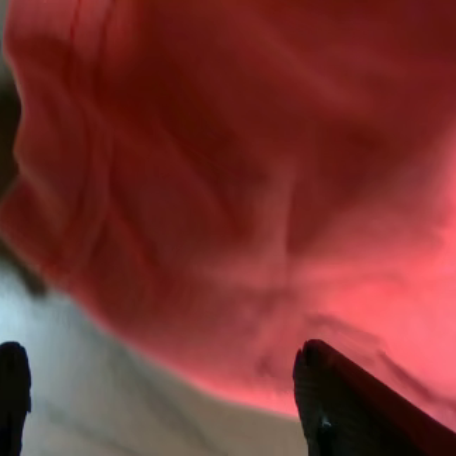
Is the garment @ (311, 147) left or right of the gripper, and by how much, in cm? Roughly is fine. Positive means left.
-3
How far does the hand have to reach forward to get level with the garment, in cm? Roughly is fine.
3
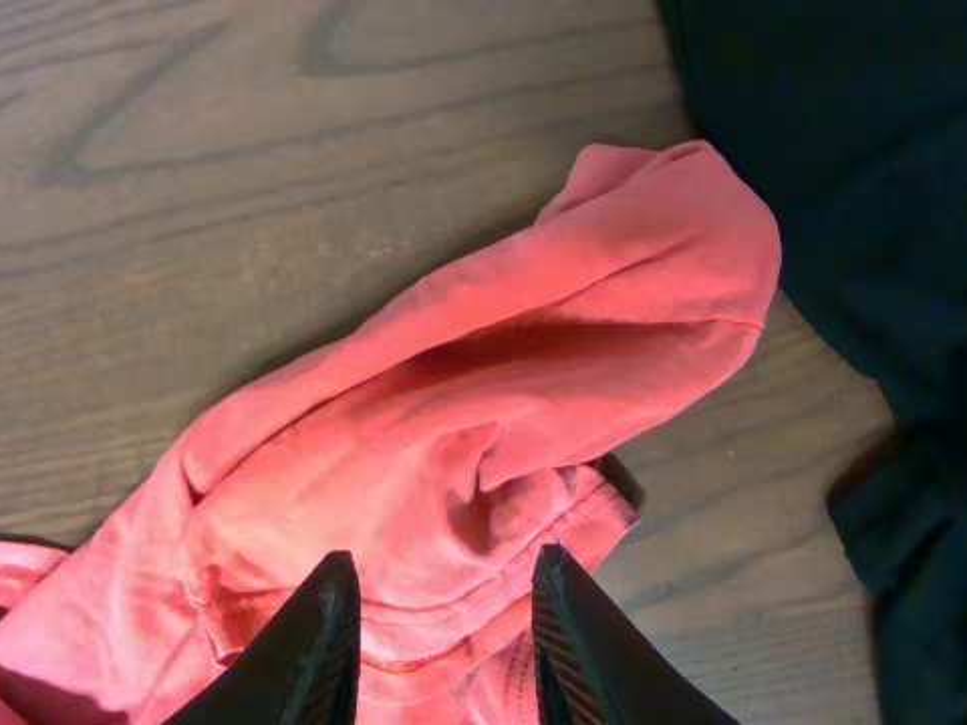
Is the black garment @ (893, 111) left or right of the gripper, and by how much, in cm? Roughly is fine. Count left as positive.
-16
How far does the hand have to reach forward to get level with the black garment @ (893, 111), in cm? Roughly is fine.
17
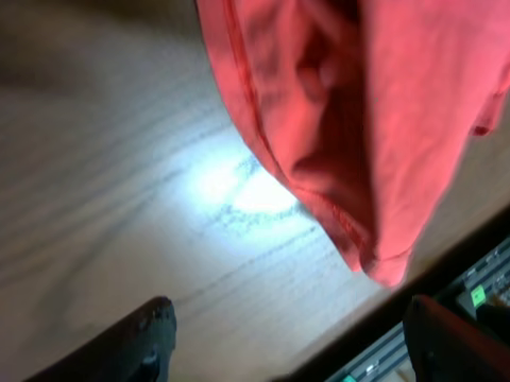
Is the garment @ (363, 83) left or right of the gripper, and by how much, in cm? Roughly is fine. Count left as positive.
-3
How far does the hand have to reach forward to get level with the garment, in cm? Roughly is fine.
7
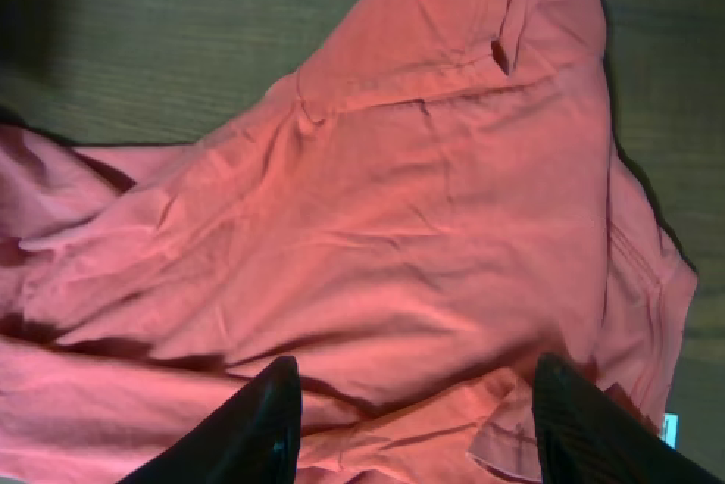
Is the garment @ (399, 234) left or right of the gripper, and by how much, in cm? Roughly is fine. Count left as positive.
+1
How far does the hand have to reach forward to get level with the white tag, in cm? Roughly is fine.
14
